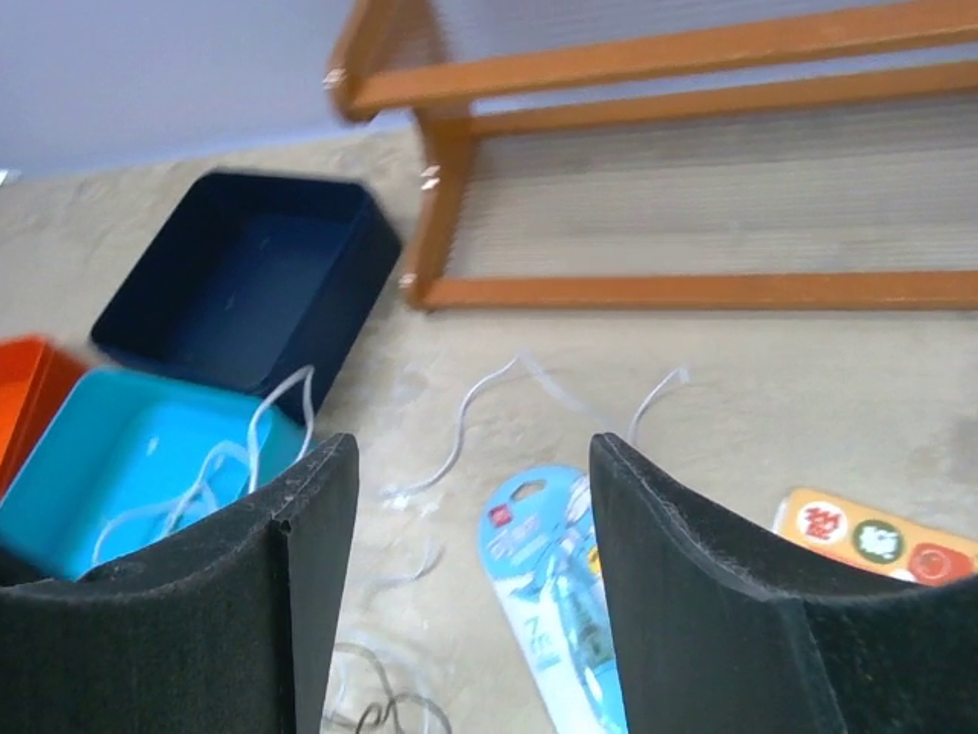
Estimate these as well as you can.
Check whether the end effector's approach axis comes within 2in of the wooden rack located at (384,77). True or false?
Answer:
False.
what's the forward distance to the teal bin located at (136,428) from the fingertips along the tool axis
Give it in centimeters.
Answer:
Approximately 20.6cm.
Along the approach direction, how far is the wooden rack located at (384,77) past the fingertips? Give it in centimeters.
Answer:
The wooden rack located at (384,77) is 27.8cm ahead.
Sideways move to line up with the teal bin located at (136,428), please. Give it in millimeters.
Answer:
Just about 263mm left.
